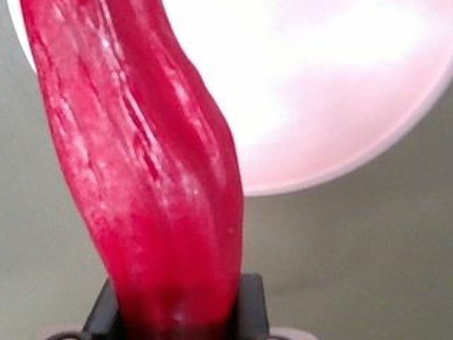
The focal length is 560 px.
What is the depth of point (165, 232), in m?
0.12
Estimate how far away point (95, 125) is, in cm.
10.9
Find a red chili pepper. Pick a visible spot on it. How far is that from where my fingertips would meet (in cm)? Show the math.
Where the fingertips would meet: pixel (184, 325), depth: about 16.4 cm
Red chili pepper: pixel (143, 139), depth: about 10.8 cm
Ahead = object depth - fingertip depth = 10.8 - 16.4 = -5.6 cm
Right of the fingertips: about -0.4 cm
Down from the fingertips: about -5.8 cm
Total distance = sqrt(ahead^2 + right^2 + down^2) = sqrt((-5.6)^2 + (-0.4)^2 + (-5.8)^2) = 8.1 cm
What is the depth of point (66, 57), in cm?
10.6
